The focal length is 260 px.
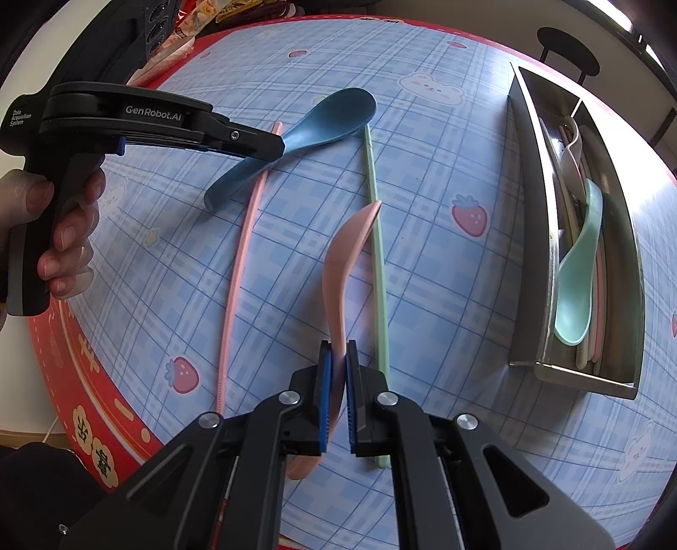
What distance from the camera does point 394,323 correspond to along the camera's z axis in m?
0.132

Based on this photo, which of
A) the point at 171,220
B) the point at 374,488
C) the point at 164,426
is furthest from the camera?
the point at 171,220

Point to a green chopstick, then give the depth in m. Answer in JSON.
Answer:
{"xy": [376, 253], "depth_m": 0.141}

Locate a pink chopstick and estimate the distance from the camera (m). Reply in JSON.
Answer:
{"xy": [238, 262], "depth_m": 0.154}

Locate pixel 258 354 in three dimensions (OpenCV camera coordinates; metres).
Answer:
(-0.044, 0.041, 0.137)

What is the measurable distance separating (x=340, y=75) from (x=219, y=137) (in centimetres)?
18.2

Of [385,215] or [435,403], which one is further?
[385,215]

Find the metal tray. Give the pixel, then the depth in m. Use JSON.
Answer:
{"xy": [530, 211], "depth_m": 0.127}

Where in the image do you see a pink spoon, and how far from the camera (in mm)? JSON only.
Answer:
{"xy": [342, 262], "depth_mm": 109}

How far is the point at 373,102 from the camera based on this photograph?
159 mm

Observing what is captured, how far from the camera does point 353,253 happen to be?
4.27 inches

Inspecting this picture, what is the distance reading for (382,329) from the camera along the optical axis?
12.9 centimetres

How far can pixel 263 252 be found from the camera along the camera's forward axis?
0.156m

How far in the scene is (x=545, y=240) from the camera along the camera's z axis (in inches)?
3.83

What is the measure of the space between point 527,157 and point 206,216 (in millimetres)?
242

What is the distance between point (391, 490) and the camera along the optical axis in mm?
104

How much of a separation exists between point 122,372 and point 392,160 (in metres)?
0.262

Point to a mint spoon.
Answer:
(577, 270)

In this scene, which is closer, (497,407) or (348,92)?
(497,407)

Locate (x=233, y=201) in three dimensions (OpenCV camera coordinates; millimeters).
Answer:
(-75, -58, 172)

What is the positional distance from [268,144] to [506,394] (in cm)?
20.3

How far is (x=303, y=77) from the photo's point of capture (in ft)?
0.710
